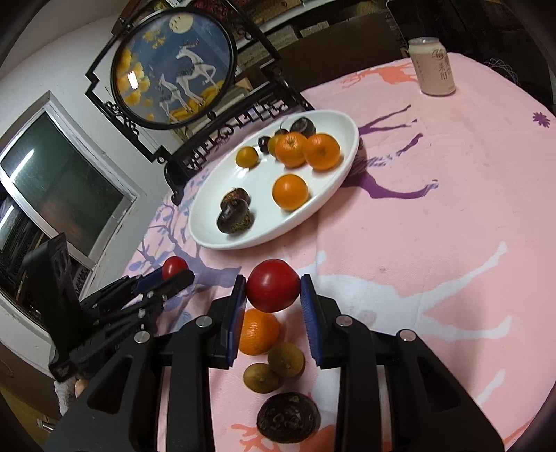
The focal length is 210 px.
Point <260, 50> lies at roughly 87 cm from the camera.
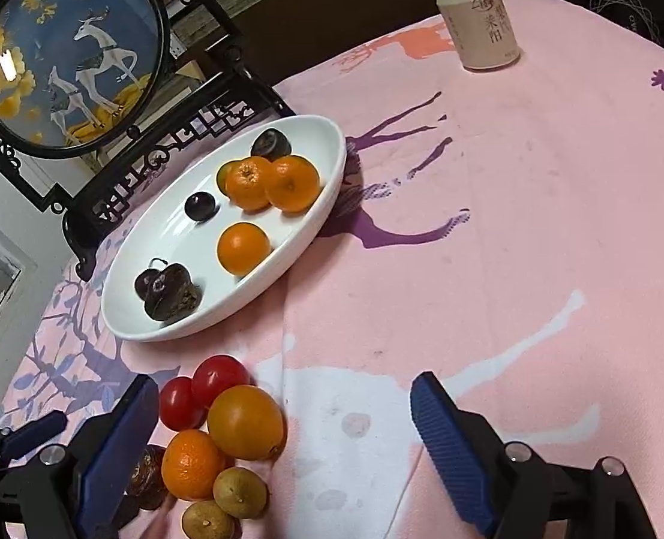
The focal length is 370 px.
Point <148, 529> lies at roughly 15 cm from the camera.
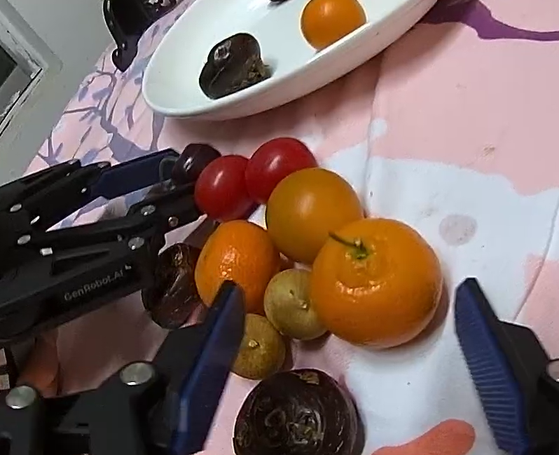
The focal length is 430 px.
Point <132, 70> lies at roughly 46 cm from the camera.
